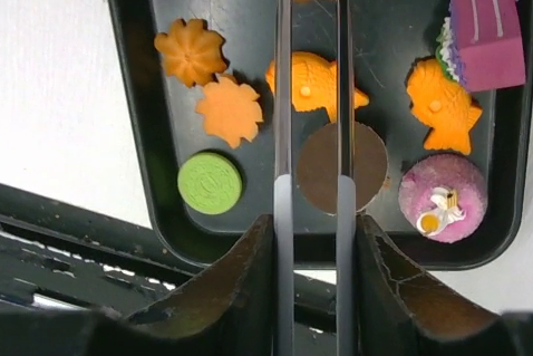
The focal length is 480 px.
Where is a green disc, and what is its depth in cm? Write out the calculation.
Location: (210, 178)
Opposite edges: (187, 160), (232, 206)
Apparent size = √((232 − 187)² + (206 − 160)²) = 64 px
Physical size ≈ 4.4 cm
Depth = focal length × physical size / apparent size = 480 × 4.4 / 64 = 33.0 cm
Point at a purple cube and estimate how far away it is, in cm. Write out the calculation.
Location: (485, 22)
Opposite edges: (452, 29), (518, 19)
Apparent size = √((518 − 452)² + (29 − 19)²) = 67 px
Physical size ≈ 3.1 cm
Depth = focal length × physical size / apparent size = 480 × 3.1 / 67 = 22.2 cm
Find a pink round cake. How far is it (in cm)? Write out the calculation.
Location: (443, 175)
Opposite edges: (415, 166), (476, 228)
Apparent size = √((476 − 415)² + (228 − 166)²) = 87 px
Physical size ≈ 5.3 cm
Depth = focal length × physical size / apparent size = 480 × 5.3 / 87 = 29.2 cm
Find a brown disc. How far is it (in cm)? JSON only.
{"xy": [318, 151], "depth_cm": 29.3}
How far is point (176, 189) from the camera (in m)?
0.338
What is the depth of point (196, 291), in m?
0.087
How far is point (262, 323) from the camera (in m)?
0.104
